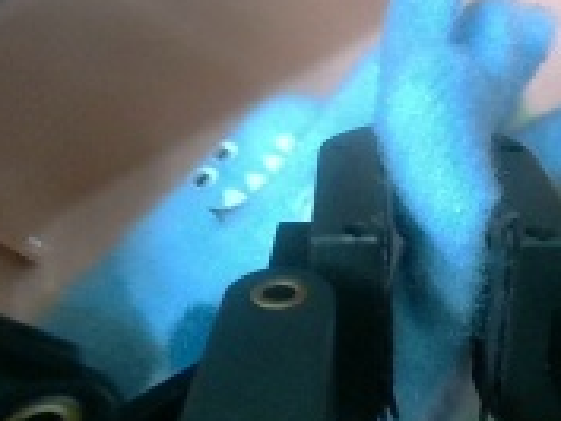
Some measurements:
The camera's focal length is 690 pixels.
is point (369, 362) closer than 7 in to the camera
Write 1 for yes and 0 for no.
1
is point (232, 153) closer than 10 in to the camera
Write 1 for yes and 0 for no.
1
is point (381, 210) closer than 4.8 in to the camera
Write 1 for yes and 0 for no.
1
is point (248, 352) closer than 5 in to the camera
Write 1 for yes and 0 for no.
1
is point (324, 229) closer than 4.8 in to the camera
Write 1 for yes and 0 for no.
1
